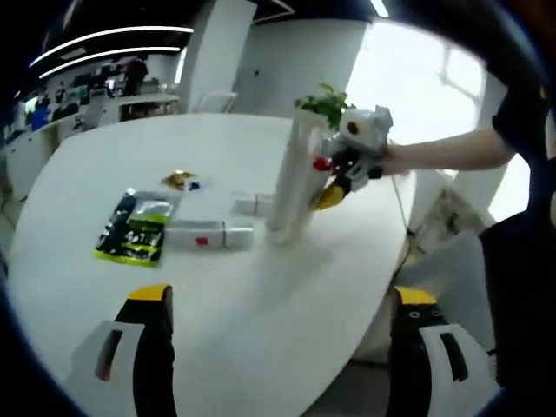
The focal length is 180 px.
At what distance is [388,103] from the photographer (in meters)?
1.77

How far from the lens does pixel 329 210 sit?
1.313 feet

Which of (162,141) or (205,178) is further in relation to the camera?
(162,141)

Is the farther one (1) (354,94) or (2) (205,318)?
(1) (354,94)

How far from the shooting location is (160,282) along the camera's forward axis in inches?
6.71

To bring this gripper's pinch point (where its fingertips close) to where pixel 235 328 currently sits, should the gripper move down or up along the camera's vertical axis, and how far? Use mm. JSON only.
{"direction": "down", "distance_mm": 76}

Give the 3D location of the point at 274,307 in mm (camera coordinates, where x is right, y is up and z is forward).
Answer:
(-10, -115, 192)

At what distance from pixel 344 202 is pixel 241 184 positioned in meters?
0.25

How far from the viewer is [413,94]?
4.907 ft

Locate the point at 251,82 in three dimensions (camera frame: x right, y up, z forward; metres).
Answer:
(-0.577, 2.330, 2.849)

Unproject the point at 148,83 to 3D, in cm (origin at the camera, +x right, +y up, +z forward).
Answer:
(-246.4, 227.7, 211.9)

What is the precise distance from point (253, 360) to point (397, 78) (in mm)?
2690

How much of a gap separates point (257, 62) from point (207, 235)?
11.957 feet

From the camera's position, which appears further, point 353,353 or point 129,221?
point 129,221

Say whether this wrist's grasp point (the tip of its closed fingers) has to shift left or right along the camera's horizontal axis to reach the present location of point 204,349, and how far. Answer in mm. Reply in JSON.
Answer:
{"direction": "left", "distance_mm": 74}

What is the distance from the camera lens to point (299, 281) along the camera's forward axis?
23.3 cm

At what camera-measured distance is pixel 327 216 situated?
377mm

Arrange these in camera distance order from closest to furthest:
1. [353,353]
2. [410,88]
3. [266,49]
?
[353,353] < [410,88] < [266,49]

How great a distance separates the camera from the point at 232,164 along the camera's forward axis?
46.2 centimetres

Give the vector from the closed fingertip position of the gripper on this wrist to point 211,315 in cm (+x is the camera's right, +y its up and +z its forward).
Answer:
(-7.3, -6.4, 3.9)

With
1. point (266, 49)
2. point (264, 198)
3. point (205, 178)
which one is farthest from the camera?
point (266, 49)

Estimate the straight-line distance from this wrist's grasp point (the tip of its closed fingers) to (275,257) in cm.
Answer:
13.4

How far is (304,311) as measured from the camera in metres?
0.20

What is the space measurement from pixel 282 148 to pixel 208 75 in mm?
2453

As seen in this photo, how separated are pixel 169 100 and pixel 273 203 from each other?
8.160ft

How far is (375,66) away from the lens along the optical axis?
1.64m

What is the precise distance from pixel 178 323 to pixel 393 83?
2.68m
